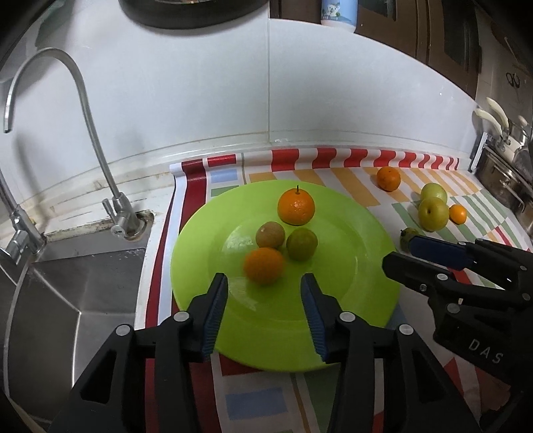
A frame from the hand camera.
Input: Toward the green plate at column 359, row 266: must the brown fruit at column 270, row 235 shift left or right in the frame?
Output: right
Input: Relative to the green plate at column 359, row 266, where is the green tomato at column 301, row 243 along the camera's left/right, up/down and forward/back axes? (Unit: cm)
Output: 5.9 to the left, then 2.4 up, then 0.0 forward
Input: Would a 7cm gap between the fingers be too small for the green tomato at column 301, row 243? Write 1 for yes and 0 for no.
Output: 0
